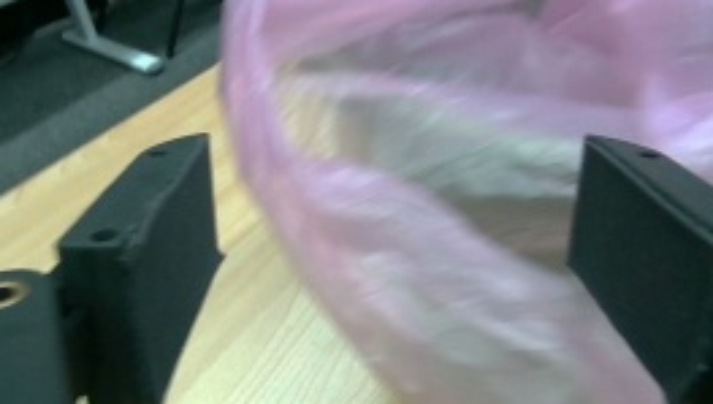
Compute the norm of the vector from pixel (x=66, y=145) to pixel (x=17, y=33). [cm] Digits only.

71.9

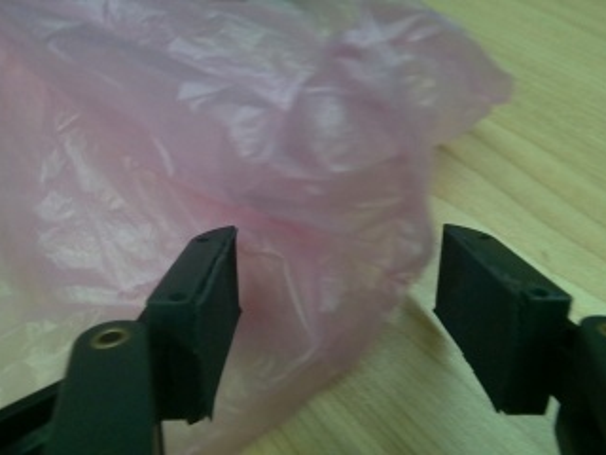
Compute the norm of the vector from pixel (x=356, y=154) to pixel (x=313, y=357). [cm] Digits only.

5.4

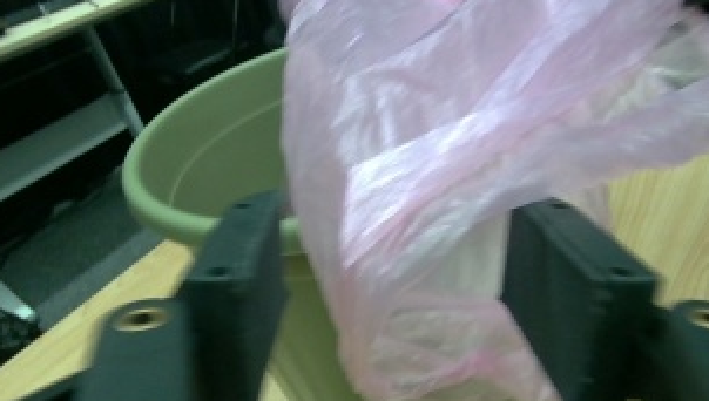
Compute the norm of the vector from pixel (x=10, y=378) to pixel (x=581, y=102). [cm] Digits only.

49.7

